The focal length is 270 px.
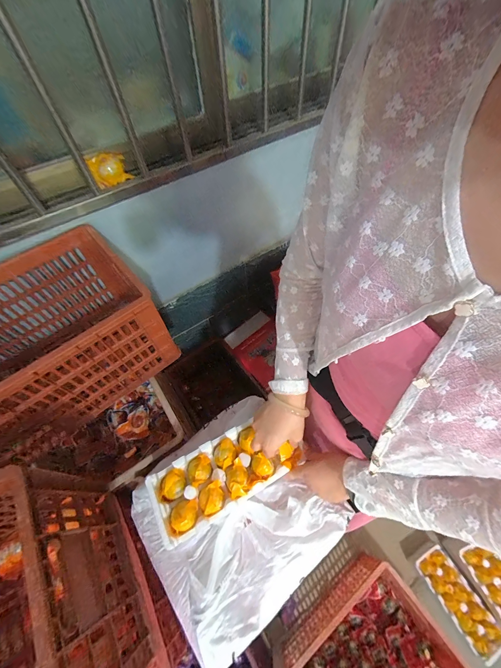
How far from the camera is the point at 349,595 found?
86.2 centimetres

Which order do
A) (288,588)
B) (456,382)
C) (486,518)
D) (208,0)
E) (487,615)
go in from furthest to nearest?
(487,615)
(208,0)
(288,588)
(486,518)
(456,382)

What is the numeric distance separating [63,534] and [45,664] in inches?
5.46

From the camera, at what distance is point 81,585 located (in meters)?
0.374

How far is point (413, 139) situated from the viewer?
0.605 feet

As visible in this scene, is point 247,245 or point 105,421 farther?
point 247,245

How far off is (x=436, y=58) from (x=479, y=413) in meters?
0.231

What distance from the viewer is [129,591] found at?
45.6 centimetres

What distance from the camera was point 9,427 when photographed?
0.483 meters

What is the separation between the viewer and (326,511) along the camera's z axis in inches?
19.31

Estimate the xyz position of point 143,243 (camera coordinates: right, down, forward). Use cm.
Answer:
(-30.1, -25.6, 75.6)

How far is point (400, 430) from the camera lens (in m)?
0.252

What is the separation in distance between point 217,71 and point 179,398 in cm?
117.7

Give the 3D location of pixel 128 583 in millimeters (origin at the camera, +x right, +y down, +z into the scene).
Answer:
(-212, 434, 467)

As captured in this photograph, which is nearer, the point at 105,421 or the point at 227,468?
the point at 227,468

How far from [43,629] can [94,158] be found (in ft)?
2.506

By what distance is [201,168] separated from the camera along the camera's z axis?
27.56 inches

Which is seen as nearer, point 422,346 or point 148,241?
point 422,346

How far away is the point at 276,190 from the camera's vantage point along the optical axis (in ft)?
3.105

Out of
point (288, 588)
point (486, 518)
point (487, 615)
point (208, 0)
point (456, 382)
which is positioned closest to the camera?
point (456, 382)

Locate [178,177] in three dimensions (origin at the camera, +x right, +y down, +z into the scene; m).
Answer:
(-0.182, -0.395, 0.679)

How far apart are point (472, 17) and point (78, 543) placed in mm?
699

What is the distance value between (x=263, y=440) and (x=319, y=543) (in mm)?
224
